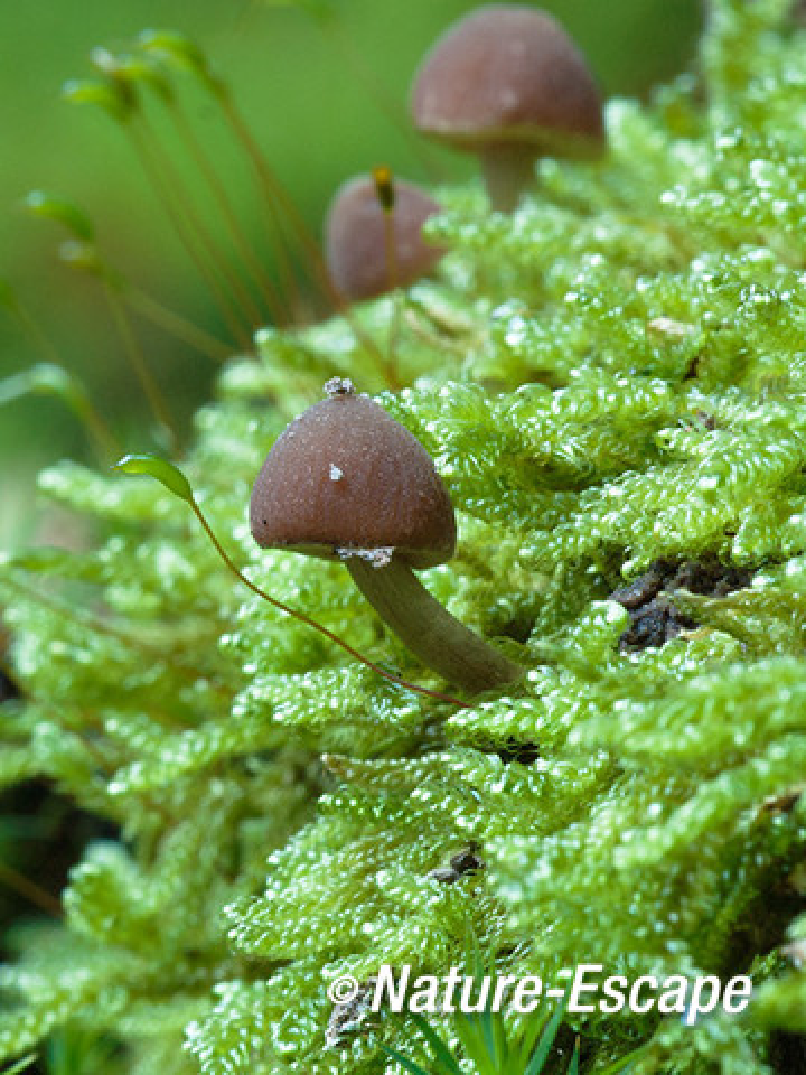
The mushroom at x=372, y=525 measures 1.2 cm across.
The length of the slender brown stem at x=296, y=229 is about 3.2 cm.
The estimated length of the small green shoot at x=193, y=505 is 2.7 cm.
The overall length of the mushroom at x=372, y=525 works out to 2.1 cm.
